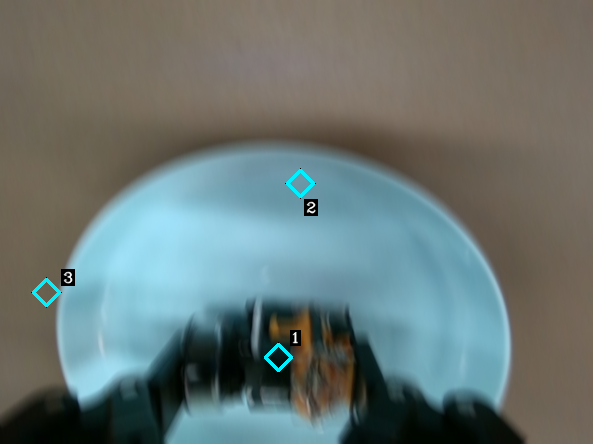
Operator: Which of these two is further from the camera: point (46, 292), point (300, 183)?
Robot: I'd go with point (46, 292).
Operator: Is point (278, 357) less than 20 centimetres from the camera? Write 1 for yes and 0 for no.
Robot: 1
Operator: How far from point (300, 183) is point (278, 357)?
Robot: approx 6.5 centimetres
